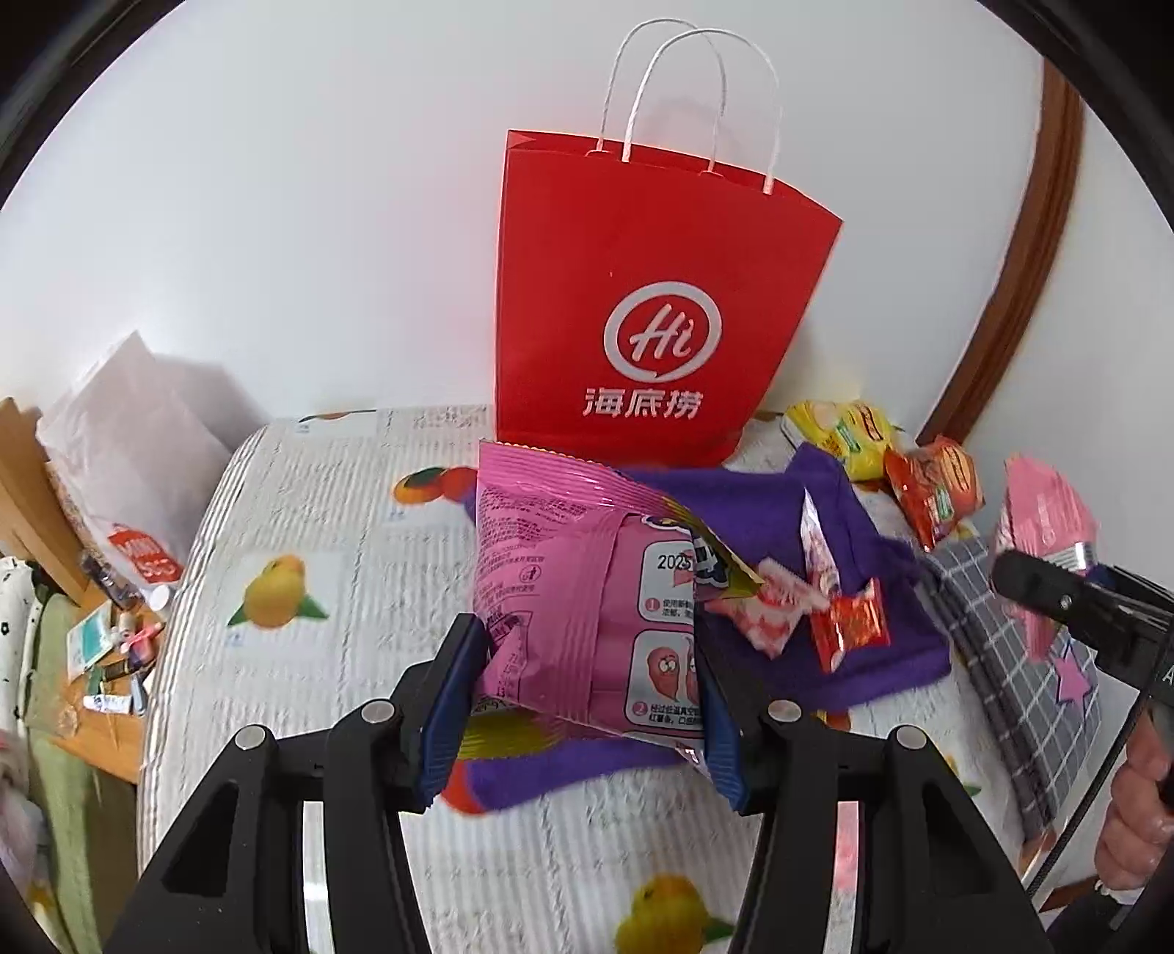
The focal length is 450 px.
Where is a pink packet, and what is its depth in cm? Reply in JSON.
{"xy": [585, 591], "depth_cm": 9.7}
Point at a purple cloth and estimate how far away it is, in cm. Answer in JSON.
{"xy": [752, 511], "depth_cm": 37.9}
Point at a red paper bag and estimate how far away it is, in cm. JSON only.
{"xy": [658, 282], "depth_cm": 25.5}
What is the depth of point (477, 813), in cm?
20.7
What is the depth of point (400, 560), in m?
0.317
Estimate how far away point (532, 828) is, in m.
0.205
